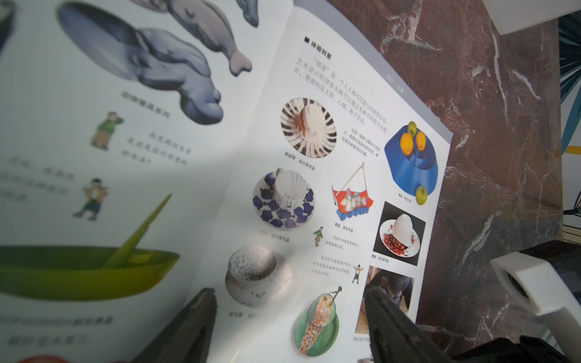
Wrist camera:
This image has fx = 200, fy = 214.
**Estimate the distance between the fingertips and the booklet. Answer in a sentence.**
I'd put it at 7.1 cm.

